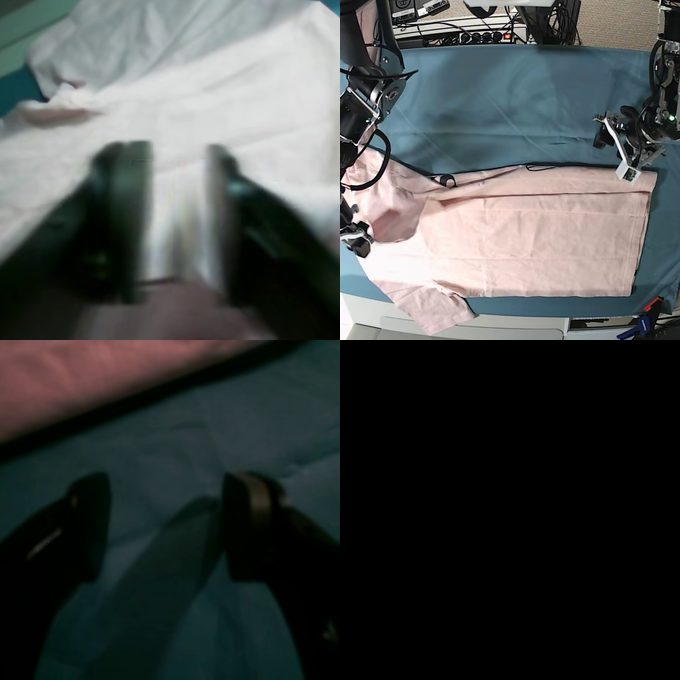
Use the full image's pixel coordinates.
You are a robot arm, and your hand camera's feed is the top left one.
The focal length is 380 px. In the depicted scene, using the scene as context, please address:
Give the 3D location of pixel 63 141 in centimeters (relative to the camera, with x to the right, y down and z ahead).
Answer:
(-9.4, -2.5, 33.8)

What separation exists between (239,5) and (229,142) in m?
0.137

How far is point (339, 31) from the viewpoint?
10.79 inches

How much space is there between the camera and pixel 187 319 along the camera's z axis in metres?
0.211

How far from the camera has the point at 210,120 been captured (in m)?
0.279

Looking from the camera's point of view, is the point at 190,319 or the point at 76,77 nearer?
the point at 190,319

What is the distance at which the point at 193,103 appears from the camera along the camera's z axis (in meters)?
0.293

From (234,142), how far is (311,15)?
0.386 ft

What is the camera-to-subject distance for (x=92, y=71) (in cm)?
36.2

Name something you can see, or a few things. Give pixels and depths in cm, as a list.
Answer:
- T-shirt (252,75): 28.5 cm

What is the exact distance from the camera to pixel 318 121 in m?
0.246

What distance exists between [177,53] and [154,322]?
0.217 m

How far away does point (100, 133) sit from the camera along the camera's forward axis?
0.321 m

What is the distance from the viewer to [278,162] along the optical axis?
0.803 feet

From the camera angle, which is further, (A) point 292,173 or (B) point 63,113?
(B) point 63,113

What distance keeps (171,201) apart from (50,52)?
24.4 cm

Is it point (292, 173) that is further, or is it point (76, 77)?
point (76, 77)

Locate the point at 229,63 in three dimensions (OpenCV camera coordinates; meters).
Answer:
(0.046, -0.082, 0.299)
